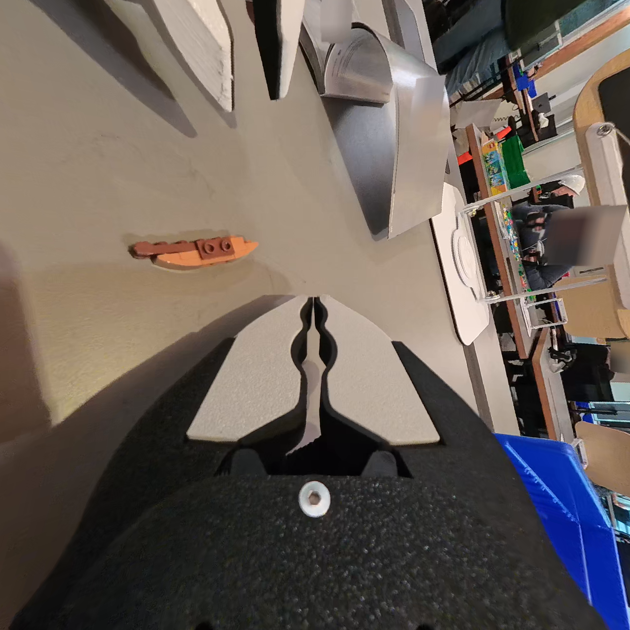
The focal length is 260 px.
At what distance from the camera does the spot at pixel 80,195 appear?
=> I'd estimate 0.094 metres.
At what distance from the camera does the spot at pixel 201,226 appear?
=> I'd estimate 0.123 metres.
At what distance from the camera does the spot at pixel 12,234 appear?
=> I'd estimate 0.081 metres.
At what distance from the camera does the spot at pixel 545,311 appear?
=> I'd estimate 1.668 metres.
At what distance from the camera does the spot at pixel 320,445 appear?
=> I'd estimate 0.151 metres.
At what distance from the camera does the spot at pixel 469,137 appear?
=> I'd estimate 1.324 metres.
